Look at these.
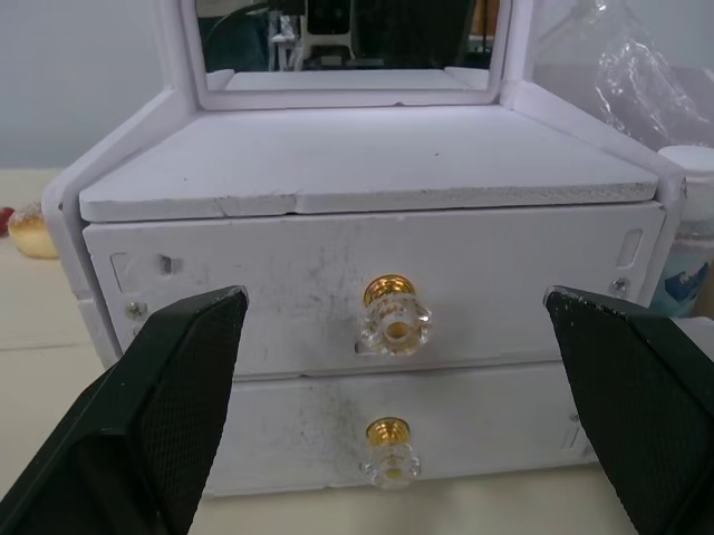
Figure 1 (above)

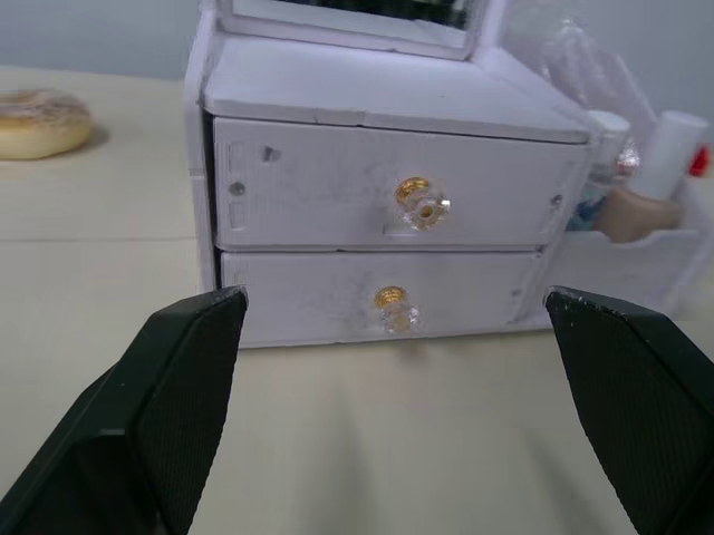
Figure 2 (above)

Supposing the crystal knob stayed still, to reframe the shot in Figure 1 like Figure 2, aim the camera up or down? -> down
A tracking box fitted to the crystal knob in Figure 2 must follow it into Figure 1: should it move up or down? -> down
